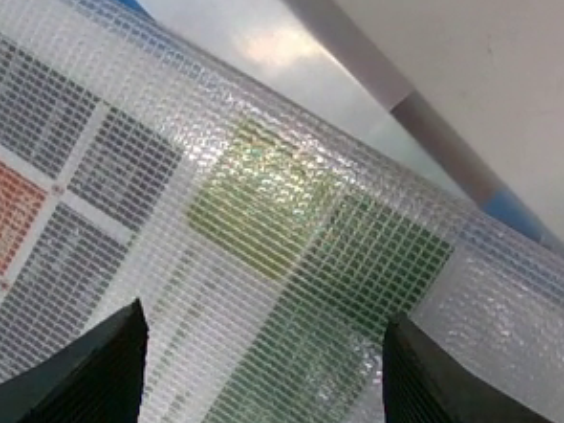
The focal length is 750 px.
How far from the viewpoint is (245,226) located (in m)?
0.242

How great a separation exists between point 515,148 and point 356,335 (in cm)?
8.3

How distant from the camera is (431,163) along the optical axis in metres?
0.236

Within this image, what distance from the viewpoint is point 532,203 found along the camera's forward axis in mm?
251

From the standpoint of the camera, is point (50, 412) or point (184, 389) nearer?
point (50, 412)

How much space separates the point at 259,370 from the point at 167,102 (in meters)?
0.092

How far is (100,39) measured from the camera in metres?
0.246

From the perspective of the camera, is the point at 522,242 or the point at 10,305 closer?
the point at 522,242

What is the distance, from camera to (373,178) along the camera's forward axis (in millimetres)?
235

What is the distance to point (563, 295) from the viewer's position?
0.750ft

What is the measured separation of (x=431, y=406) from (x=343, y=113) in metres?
0.153

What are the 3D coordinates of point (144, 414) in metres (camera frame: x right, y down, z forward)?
(-0.046, 0.068, 0.249)

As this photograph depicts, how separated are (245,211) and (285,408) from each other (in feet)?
0.215

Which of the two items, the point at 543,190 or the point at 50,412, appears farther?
the point at 543,190

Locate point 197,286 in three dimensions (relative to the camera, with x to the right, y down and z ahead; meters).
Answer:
(-0.027, 0.025, 0.245)

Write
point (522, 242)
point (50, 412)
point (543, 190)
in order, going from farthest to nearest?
point (543, 190) > point (522, 242) > point (50, 412)

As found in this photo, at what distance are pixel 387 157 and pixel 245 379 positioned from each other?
0.085 meters

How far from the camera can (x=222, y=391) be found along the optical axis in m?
0.246

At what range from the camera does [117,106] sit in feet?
0.805

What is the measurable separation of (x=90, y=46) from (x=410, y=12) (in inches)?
4.19

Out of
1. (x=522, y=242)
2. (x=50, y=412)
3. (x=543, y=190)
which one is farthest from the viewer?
(x=543, y=190)

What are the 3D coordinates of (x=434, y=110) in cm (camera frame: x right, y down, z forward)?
(5.2, -3.4, 25.3)

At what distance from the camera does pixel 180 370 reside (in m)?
0.248
